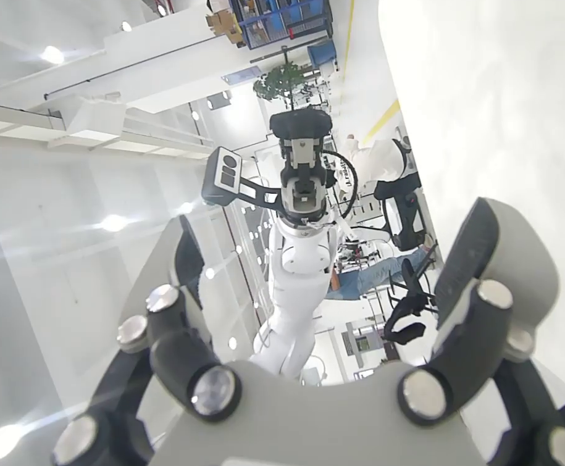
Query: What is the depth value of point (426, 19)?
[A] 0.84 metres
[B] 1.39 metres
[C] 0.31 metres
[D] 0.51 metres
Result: C
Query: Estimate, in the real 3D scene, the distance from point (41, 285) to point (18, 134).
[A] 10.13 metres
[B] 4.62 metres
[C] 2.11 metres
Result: C
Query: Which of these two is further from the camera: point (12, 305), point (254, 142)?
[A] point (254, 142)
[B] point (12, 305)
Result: A
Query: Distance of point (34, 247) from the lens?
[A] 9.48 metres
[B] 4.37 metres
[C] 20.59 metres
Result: B
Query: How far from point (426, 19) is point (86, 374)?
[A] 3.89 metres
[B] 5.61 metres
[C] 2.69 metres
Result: B
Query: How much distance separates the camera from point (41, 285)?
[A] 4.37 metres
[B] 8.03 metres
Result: A
